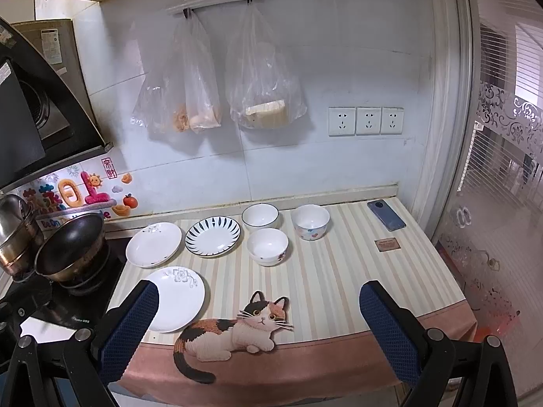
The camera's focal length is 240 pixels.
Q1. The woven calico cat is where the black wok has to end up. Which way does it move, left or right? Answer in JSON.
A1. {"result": "right"}

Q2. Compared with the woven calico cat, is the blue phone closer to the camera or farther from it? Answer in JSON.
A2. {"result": "farther"}

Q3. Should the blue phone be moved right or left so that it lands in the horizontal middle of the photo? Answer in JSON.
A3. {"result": "left"}

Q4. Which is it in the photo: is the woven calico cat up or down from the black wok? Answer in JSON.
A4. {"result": "down"}

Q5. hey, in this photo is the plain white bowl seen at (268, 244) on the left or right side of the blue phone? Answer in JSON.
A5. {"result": "left"}

